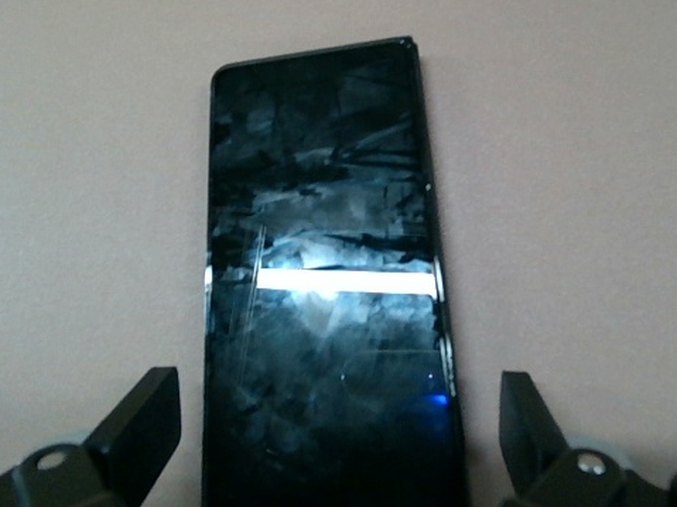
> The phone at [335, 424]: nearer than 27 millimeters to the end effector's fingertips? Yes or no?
Yes
